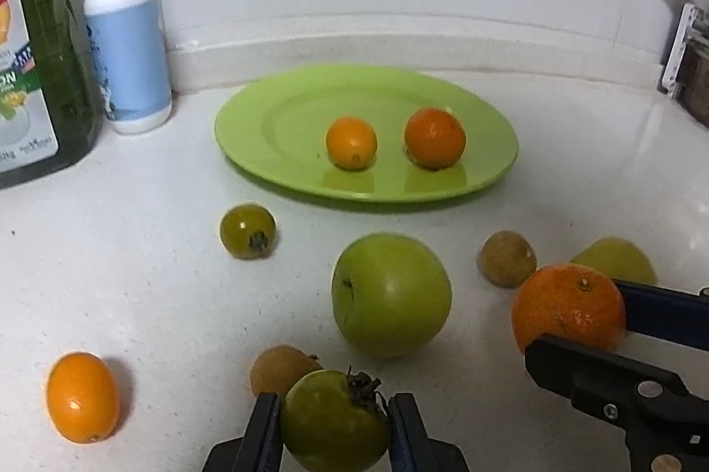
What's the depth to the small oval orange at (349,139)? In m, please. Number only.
0.261
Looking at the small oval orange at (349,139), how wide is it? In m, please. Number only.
0.032
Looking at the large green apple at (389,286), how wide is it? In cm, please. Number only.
4.7
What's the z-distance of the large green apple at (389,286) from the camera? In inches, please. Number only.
6.3
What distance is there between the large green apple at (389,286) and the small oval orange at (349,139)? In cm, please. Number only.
13.7
